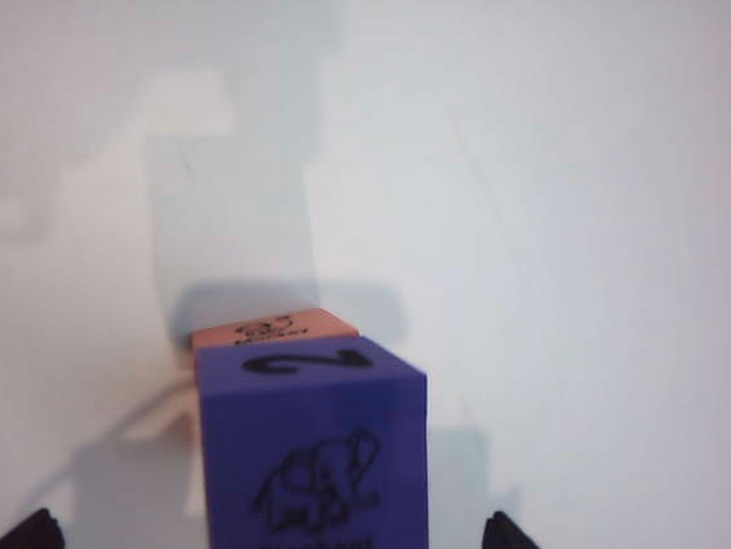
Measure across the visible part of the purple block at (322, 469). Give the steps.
Actual size ≈ 4.8 cm
Endpoints: (205, 478), (428, 461)
Size in pixels = √((428 − 205)² + (478 − 461)²) = 224 px
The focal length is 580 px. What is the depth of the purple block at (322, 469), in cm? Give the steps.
Depth = focal length × actual size / size in pixels = 580 × 4.8 / 224 = 12.4 cm
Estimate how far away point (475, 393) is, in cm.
24.2
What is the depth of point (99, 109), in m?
0.193
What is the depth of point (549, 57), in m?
0.224
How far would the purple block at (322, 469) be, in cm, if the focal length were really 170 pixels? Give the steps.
Depth = focal length × actual size / size in pixels = 170 × 4.8 / 224 = 3.6 cm
